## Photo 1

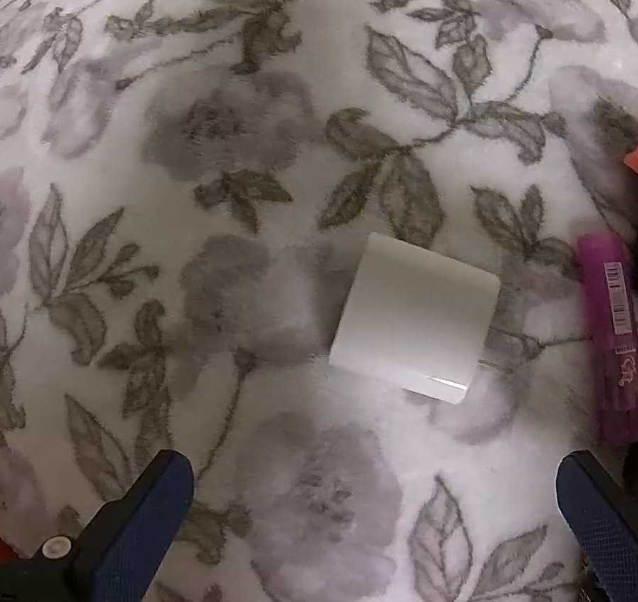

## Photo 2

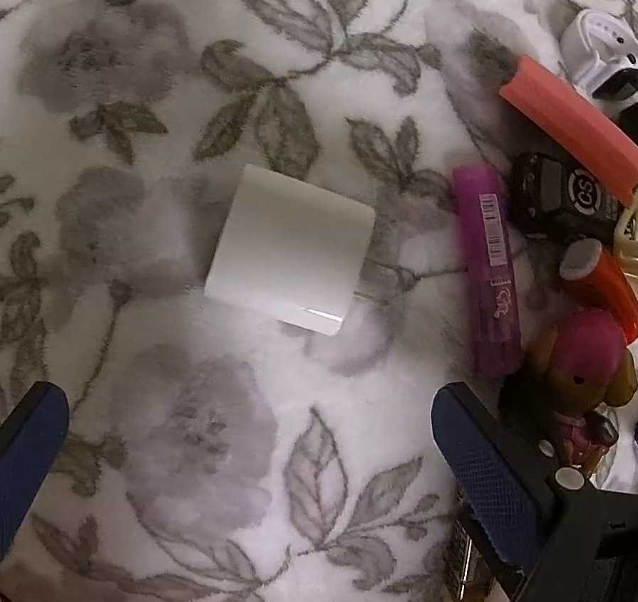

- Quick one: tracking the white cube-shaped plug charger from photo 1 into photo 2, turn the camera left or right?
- Left.
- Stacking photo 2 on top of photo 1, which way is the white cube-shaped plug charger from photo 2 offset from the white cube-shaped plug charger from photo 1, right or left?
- Left.
